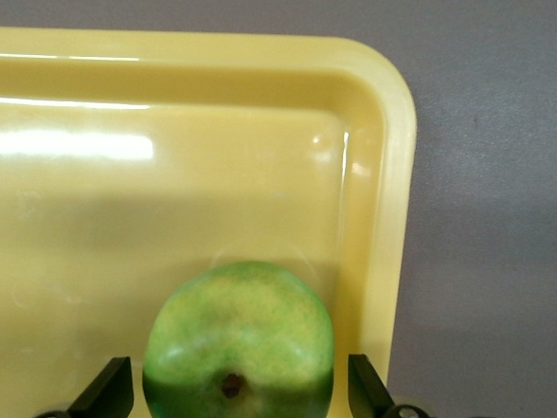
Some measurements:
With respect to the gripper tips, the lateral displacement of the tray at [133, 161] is 5.6 centimeters left.
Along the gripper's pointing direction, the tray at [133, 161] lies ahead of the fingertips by 3.3 centimeters.
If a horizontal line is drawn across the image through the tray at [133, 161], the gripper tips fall below it.
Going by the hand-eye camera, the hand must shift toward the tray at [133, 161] up.
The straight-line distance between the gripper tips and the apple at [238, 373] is 3.7 centimeters.
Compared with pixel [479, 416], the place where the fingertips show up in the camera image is higher.
